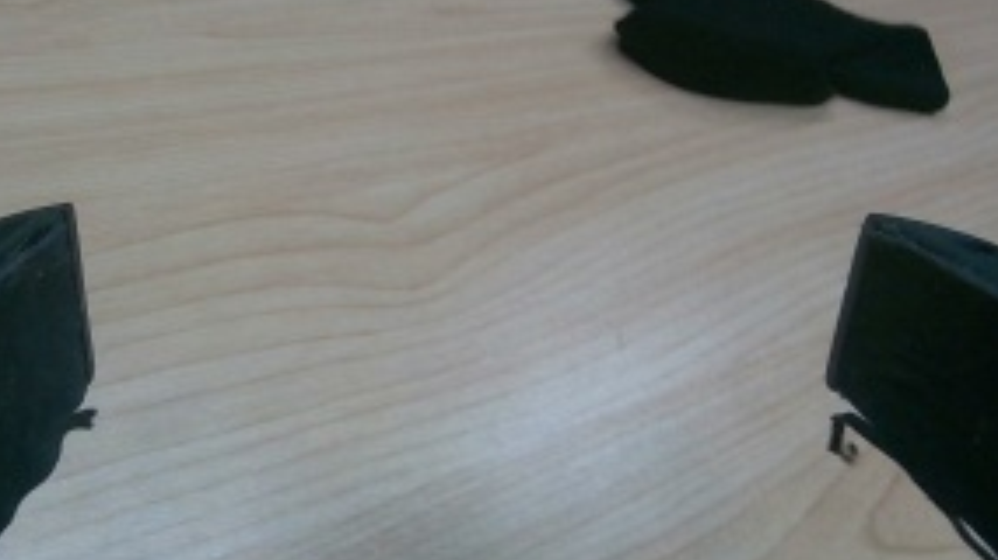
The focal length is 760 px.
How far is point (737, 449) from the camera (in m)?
0.162
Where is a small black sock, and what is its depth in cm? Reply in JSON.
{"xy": [737, 36], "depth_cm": 26.9}
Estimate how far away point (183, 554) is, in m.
0.134
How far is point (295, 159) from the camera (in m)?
0.223
